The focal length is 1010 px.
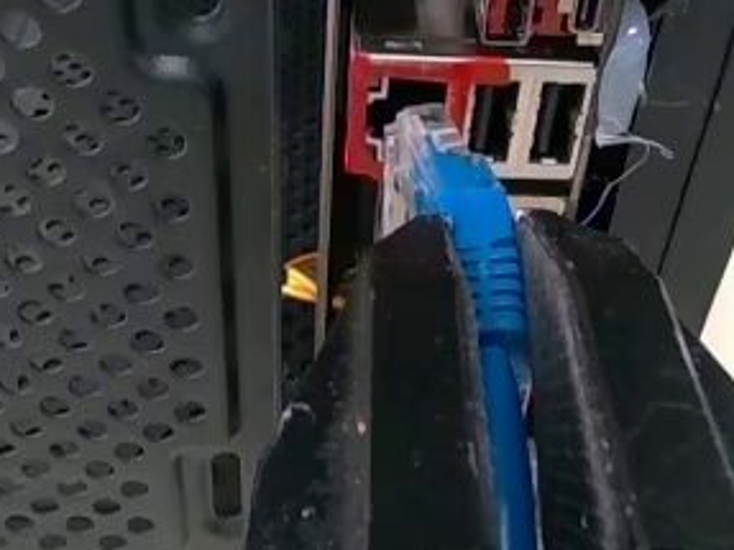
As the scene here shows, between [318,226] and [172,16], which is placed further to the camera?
[318,226]

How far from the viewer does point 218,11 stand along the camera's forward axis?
4.55 inches

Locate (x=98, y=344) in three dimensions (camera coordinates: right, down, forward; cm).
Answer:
(-3.9, 1.0, 15.0)

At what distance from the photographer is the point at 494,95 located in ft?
0.418

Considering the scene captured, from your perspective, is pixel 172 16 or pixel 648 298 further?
pixel 172 16

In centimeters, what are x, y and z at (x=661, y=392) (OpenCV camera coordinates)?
(1.9, 0.8, 6.7)

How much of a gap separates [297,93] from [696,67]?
5.2 centimetres

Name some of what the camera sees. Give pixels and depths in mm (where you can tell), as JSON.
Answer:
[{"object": "USB sockets", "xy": [548, 126], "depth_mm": 129}, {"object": "port", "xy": [400, 113], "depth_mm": 124}, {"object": "blue ethernet cable", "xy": [484, 313]}]

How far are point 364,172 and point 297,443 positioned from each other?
73 mm

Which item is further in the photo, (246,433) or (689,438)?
(246,433)

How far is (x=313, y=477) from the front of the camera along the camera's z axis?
66 millimetres

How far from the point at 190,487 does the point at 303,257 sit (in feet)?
0.161

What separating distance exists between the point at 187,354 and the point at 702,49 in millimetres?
85

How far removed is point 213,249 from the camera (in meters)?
0.139

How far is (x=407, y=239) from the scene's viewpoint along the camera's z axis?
0.088m

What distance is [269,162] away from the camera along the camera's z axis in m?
0.132

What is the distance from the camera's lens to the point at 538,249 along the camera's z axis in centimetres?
8.8

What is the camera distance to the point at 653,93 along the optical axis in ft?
0.400
